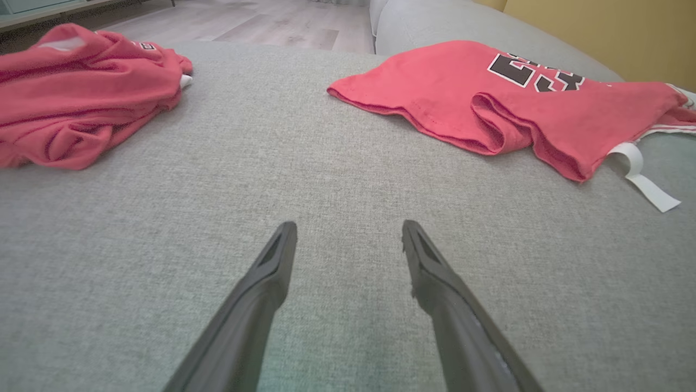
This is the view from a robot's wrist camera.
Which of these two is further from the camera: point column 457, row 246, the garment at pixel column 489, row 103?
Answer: garment at pixel column 489, row 103
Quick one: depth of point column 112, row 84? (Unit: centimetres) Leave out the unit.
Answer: 16.7
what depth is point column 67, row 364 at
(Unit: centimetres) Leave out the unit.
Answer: 9.9
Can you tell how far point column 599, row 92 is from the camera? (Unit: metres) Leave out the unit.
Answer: 0.237
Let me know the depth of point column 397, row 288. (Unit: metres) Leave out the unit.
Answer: 0.129
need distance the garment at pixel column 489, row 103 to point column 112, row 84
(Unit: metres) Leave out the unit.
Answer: 0.274
